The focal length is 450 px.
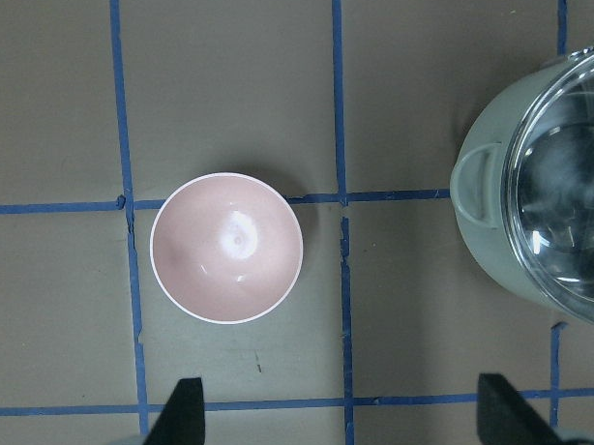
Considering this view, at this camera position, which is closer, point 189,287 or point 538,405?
point 189,287

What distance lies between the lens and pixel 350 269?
0.50 meters

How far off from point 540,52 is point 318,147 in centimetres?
26.1

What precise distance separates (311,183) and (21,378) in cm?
40.6

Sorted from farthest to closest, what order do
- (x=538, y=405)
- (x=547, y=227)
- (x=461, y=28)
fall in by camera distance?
(x=538, y=405)
(x=461, y=28)
(x=547, y=227)

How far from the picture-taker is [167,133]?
495 millimetres

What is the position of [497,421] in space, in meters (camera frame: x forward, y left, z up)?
(0.130, -0.059, -0.058)

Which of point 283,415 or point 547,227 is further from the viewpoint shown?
point 283,415

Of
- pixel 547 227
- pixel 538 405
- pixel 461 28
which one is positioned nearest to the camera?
pixel 547 227

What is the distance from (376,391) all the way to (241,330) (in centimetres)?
17.2

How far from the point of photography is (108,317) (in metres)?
0.52

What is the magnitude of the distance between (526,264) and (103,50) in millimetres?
472

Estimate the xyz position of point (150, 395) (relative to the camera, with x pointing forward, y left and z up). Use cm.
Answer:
(52.2, 17.0, -20.1)

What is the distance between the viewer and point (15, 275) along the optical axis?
51.2cm

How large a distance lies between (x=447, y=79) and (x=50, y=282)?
497 mm

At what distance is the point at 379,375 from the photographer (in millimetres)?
514

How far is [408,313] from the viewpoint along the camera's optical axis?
19.99 inches

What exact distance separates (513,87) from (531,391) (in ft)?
1.13

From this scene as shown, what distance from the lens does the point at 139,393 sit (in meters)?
0.52

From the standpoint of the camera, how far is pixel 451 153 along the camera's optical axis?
0.49 m

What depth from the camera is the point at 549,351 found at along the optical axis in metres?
0.51

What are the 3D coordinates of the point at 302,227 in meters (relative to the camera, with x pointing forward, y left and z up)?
(0.501, -0.006, -0.006)

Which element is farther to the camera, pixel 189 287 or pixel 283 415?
pixel 283 415
